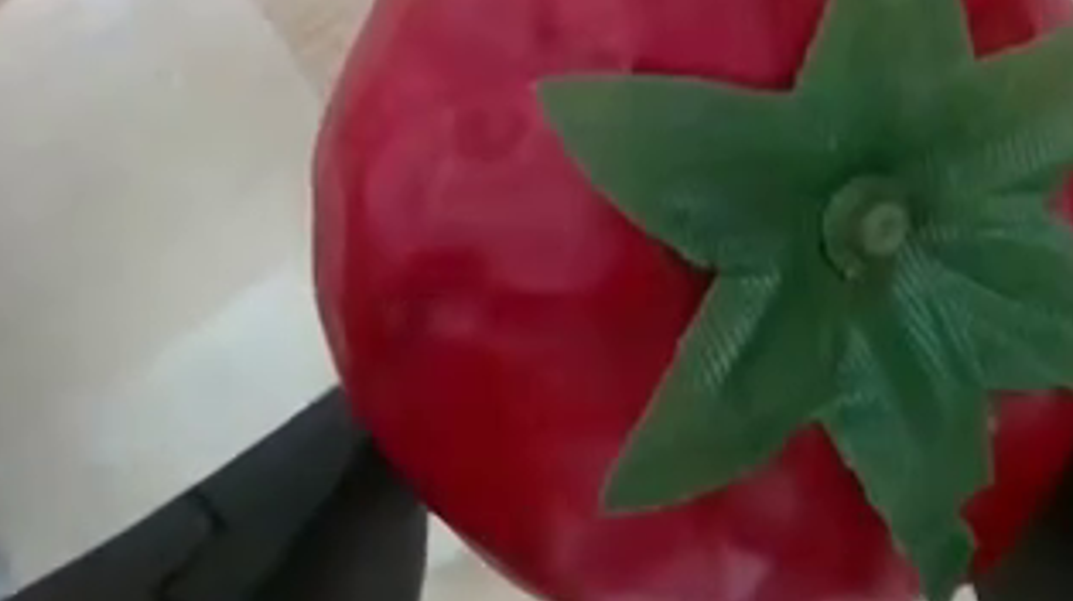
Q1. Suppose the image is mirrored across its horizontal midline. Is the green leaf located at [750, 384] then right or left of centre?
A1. Right.

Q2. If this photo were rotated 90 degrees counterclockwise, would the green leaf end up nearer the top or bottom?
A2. Top.

